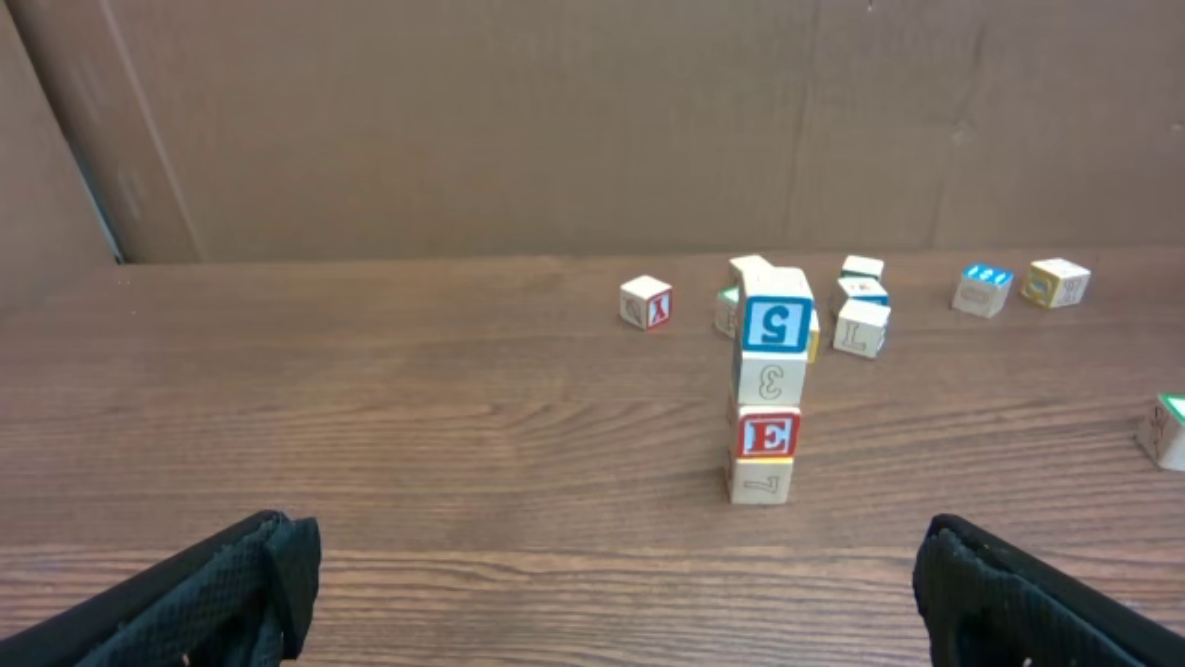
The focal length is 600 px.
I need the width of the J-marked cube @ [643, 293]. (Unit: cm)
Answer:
4.0 cm
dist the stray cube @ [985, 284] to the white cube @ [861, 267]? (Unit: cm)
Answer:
9.2 cm
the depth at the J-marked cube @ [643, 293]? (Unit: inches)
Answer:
18.6 in
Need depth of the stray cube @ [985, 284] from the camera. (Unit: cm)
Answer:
47.1 cm
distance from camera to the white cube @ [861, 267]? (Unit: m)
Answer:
0.497 m
